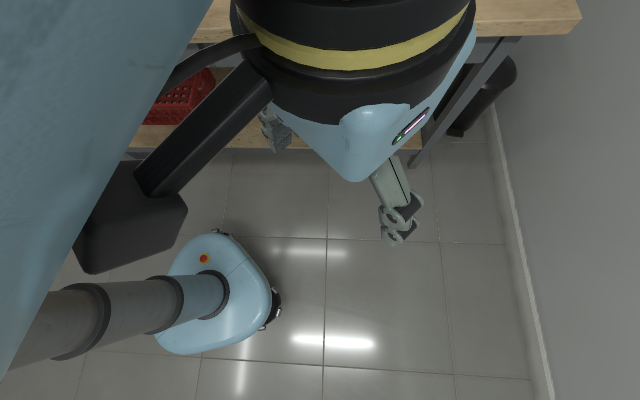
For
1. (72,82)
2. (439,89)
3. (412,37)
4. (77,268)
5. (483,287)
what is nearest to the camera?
(72,82)

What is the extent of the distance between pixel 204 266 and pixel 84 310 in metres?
0.576

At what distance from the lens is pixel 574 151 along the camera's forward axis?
89.4cm

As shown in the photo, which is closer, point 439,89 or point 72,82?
point 72,82

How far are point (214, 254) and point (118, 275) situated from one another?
2.360ft

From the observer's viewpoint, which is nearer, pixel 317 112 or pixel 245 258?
pixel 317 112

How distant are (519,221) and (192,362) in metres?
1.762

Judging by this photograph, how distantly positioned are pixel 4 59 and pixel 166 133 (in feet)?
4.970

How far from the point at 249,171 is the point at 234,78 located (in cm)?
143.0

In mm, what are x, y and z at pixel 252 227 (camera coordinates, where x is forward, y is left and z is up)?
(1324, 385, -157)

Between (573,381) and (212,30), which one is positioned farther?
(573,381)

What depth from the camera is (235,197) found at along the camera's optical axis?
4.536 ft

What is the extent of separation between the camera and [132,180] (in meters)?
0.066

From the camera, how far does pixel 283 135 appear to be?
0.586 ft

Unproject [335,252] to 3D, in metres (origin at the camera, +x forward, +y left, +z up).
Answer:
(1.259, -0.084, -0.285)

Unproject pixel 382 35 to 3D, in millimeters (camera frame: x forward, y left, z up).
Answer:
(45, -12, 32)

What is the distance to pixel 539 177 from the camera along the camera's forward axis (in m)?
1.045

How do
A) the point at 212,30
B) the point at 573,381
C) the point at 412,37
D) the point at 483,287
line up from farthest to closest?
the point at 483,287 > the point at 573,381 > the point at 212,30 > the point at 412,37

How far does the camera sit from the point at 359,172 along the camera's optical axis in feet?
0.293

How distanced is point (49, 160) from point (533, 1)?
2.693 feet

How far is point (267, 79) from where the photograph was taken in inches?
2.42

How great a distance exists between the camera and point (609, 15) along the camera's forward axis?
0.788 m

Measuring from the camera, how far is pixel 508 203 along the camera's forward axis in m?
1.209
